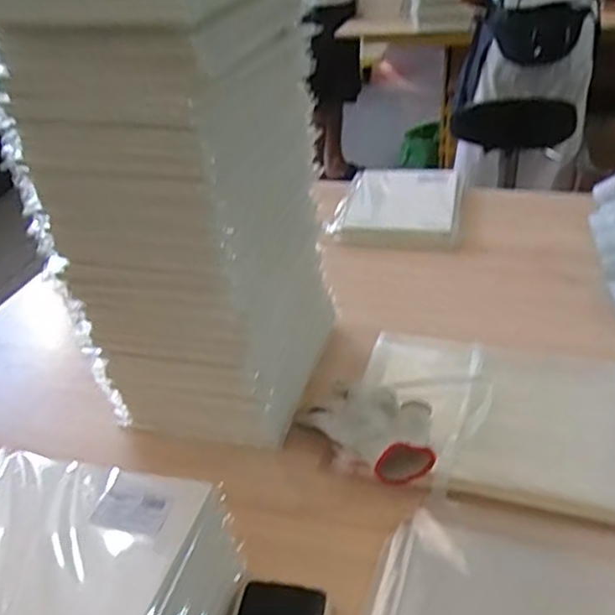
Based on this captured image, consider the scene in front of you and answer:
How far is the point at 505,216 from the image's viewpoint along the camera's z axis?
4.105 feet

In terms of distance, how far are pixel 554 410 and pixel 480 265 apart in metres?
0.415

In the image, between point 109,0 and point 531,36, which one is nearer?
point 109,0

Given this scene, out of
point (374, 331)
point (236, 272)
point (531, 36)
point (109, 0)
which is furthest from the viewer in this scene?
point (531, 36)

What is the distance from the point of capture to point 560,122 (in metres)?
2.004

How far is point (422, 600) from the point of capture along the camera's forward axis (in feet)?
1.940

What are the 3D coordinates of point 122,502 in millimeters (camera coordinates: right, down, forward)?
(-146, 154, 520)

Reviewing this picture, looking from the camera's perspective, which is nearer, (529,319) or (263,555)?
(263,555)

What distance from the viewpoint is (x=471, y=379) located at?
2.625 ft

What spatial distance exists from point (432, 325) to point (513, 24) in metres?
1.551

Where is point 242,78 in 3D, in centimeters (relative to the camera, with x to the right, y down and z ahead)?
(-5.7, -19.9, 59.2)

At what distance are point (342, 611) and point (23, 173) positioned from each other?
1.644 ft

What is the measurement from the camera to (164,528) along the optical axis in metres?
0.496

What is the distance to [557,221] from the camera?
1241mm

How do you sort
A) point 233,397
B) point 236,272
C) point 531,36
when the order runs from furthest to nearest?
1. point 531,36
2. point 233,397
3. point 236,272

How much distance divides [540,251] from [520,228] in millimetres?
71

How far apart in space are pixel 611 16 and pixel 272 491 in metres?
2.505

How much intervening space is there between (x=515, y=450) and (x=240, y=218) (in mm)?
374

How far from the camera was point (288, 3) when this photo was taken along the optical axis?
27.24 inches

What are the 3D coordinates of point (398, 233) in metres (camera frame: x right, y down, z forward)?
(0.155, -0.126, 1.168)

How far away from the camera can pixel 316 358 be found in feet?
2.916

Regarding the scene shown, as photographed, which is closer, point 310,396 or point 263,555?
point 263,555

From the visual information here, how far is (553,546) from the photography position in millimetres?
621
